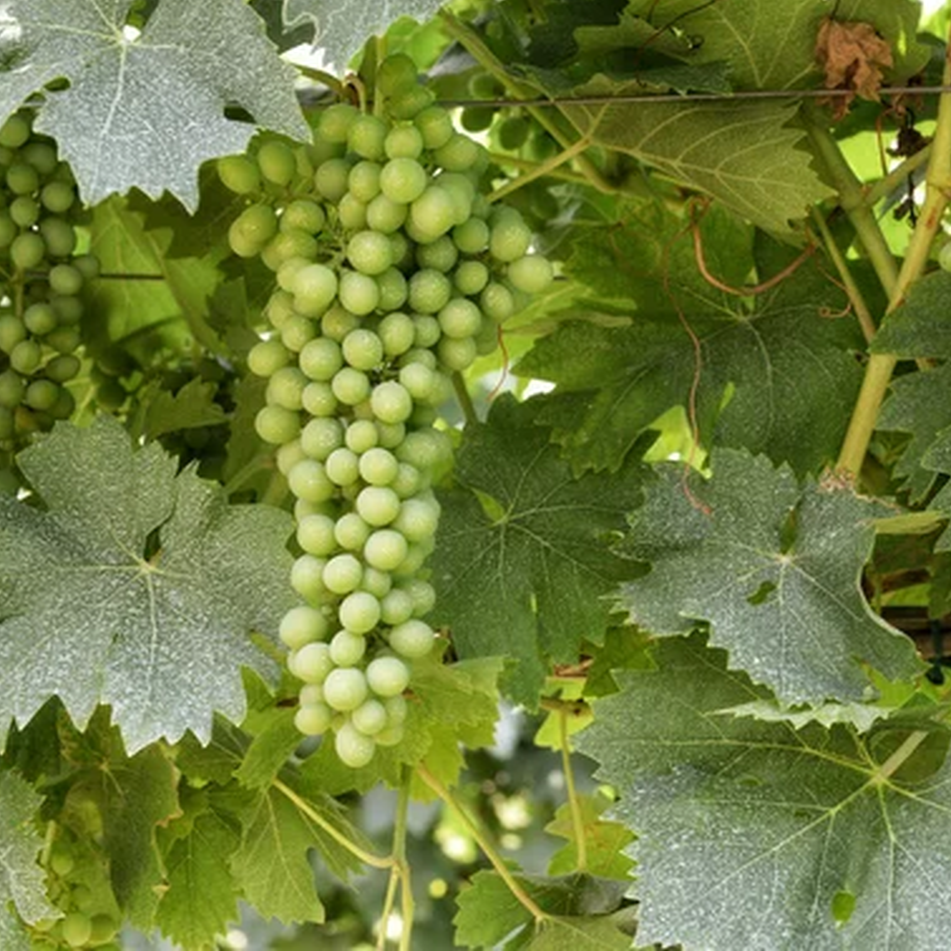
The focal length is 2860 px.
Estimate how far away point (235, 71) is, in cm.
97.1
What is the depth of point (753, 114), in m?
1.145
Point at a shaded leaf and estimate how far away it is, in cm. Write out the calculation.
Location: (766, 577)
Opposite edges: (647, 496), (912, 675)
Span in the image = √((912 - 647)² + (675 - 496)²) = 320 px
Actual span ≈ 11.9 cm
Depth = focal length · actual span / span in the image = 2860 · 11.9 / 320 = 106.4 cm
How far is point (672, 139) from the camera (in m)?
1.153
